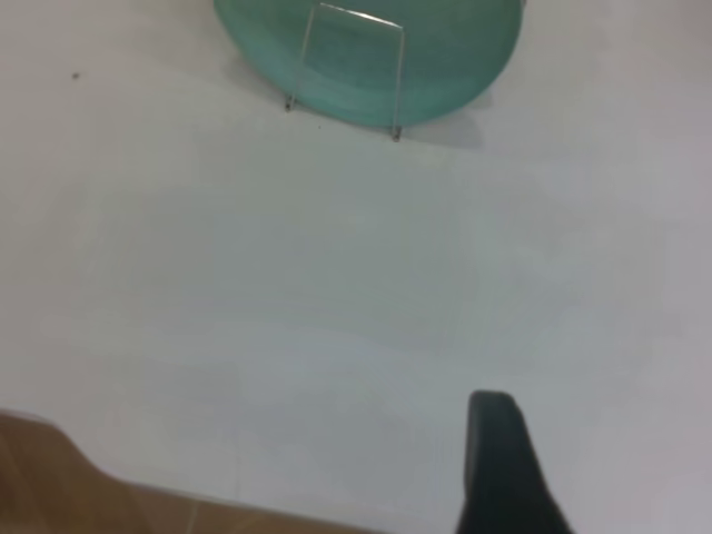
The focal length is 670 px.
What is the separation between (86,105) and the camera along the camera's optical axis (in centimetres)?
48.8

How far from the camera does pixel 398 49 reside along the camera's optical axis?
517mm

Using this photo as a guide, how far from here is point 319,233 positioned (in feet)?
1.533

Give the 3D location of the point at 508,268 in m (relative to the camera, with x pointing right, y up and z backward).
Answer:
(0.111, 0.003, -0.473)

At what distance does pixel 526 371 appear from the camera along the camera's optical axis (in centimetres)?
44.2

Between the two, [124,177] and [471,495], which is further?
[124,177]

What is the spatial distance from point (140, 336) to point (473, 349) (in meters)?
0.212

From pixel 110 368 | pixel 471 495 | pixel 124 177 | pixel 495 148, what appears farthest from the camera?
pixel 495 148

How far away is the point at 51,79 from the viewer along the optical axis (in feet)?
1.620

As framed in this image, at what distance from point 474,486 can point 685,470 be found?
0.396 metres

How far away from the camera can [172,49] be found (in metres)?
0.519

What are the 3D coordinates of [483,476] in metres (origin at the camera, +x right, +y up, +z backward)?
(0.019, -0.029, -0.095)

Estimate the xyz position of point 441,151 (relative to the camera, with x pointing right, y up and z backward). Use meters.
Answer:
(0.068, 0.091, -0.509)

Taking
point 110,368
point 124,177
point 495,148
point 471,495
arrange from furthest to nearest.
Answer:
1. point 495,148
2. point 124,177
3. point 110,368
4. point 471,495

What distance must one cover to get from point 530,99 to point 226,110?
238 mm

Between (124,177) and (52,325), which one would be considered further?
(124,177)

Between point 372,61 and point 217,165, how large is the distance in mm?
143

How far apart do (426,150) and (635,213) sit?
16.2 centimetres

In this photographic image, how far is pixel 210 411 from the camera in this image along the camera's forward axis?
0.407 m

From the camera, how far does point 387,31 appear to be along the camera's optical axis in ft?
1.704

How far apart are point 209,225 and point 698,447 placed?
1.143 feet

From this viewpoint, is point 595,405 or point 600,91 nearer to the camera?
point 595,405

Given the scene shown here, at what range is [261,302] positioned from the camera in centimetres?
44.1
